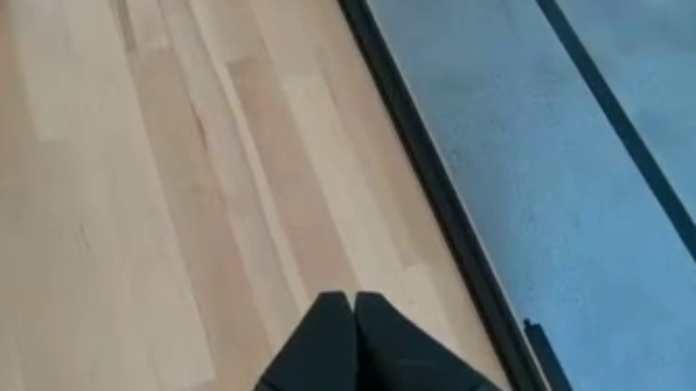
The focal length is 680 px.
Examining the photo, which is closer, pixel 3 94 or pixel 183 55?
pixel 3 94

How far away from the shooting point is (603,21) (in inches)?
88.73

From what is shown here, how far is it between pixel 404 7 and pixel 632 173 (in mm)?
798

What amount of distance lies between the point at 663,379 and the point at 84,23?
1.574 m

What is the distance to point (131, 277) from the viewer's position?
1.751ft

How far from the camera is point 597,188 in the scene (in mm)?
1904

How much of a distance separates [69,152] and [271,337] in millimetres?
237

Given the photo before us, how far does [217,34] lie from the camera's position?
674 mm

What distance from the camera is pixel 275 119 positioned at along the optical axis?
0.648 metres

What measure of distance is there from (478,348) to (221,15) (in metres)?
0.410

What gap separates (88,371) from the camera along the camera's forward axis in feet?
1.609

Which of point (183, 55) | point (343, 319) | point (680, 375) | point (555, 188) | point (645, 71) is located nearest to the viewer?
point (343, 319)

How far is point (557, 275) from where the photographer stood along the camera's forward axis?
172.5 centimetres

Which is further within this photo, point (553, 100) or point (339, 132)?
point (553, 100)

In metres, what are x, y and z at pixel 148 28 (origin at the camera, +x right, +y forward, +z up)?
(-0.198, 0.653, 0.166)

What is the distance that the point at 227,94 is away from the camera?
0.644 m

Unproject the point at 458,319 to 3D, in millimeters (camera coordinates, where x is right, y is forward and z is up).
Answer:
(95, 609, -110)

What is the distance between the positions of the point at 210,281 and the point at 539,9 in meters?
1.893

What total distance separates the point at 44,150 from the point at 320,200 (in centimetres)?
24.9

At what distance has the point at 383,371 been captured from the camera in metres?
0.077

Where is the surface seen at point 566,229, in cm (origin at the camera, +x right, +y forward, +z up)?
(55.5, 180.3, -8.9)

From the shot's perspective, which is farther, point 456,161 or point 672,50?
point 672,50

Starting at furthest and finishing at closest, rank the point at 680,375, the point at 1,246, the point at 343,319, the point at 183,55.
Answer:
1. the point at 680,375
2. the point at 183,55
3. the point at 1,246
4. the point at 343,319
